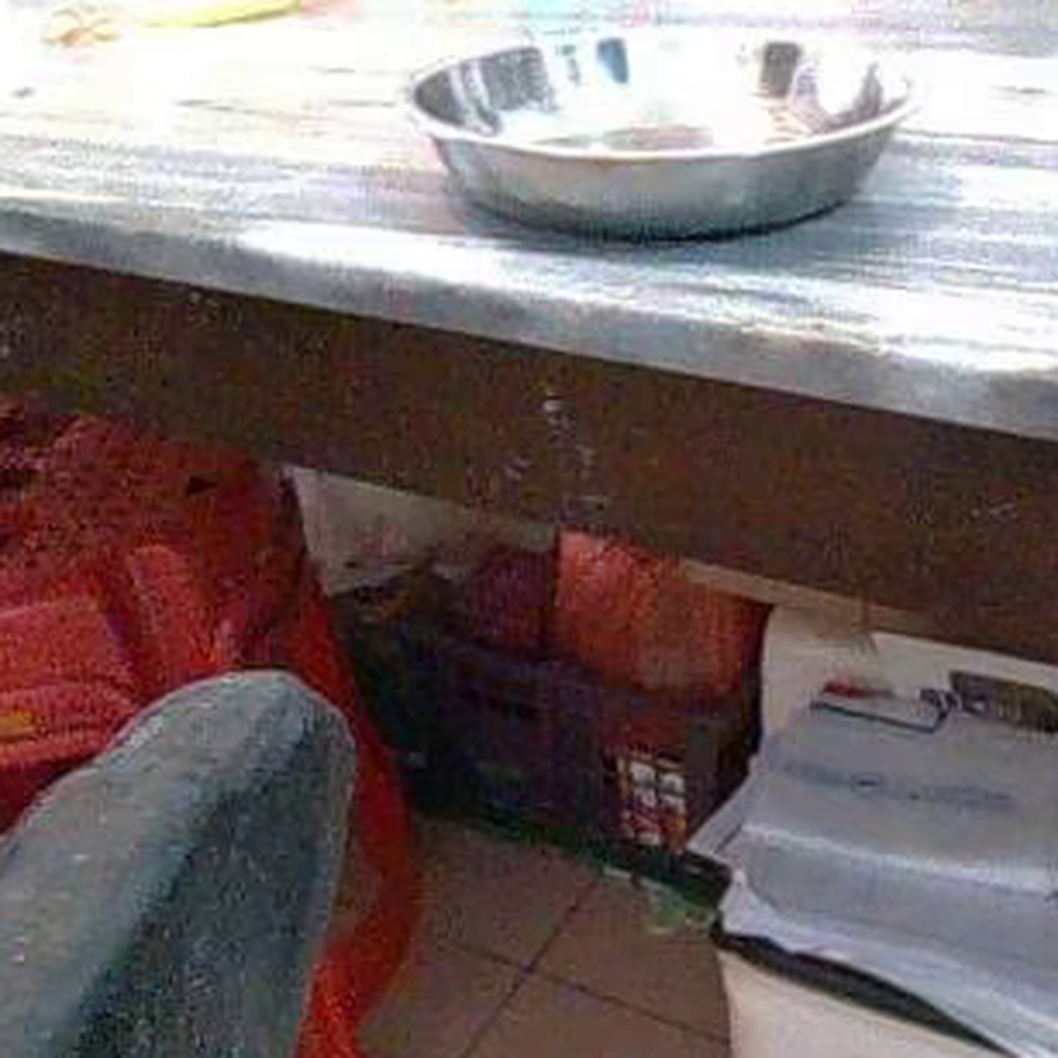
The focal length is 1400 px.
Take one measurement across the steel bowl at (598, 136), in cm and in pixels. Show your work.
True span ≈ 13.2 cm
Edge pixels: (425, 136), (890, 136)
Span in pixels = 890 - 425 = 465 px
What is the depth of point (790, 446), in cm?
40.1
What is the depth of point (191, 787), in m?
0.078
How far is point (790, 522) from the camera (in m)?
0.415
